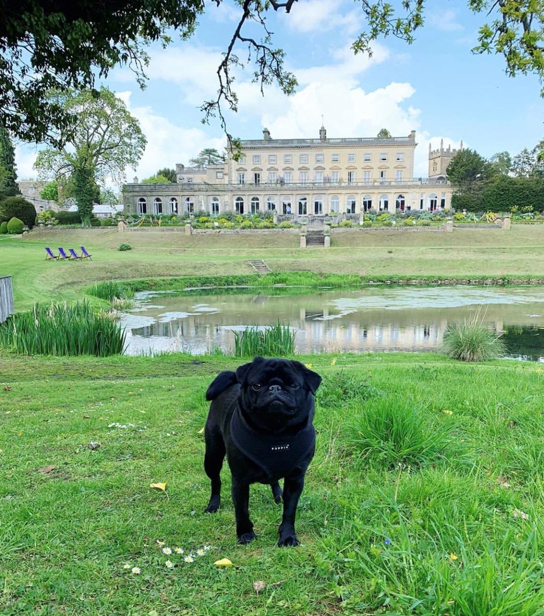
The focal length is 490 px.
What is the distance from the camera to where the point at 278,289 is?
25328 mm

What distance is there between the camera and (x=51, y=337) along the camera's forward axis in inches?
402

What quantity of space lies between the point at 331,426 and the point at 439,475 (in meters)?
1.19

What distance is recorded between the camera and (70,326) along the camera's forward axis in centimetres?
1044

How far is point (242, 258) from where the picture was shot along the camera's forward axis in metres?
32.5

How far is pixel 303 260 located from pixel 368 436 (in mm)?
28009

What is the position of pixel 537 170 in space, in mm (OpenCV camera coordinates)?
(37206, -19341, 68812)

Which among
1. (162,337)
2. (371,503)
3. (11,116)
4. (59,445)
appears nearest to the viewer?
(371,503)

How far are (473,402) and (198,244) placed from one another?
35571 mm

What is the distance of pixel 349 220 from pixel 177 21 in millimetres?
40337

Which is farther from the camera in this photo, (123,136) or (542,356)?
(123,136)

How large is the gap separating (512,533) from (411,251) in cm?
3238

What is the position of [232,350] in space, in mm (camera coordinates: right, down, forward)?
(-949, 1036, 11852)

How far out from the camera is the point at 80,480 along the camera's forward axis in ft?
10.6

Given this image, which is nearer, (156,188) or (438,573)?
(438,573)

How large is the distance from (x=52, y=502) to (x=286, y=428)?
157 cm

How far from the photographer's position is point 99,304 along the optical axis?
18.1 meters

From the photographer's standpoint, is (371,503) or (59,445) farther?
(59,445)

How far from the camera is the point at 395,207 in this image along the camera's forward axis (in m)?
63.8

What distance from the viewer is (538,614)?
163 centimetres

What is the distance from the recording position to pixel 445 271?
95.5 feet

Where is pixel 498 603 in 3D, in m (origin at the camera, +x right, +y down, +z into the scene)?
(0.76, 0.99, 1.65)

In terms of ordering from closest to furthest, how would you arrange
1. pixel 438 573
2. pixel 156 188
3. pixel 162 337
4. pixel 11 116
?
pixel 438 573, pixel 11 116, pixel 162 337, pixel 156 188
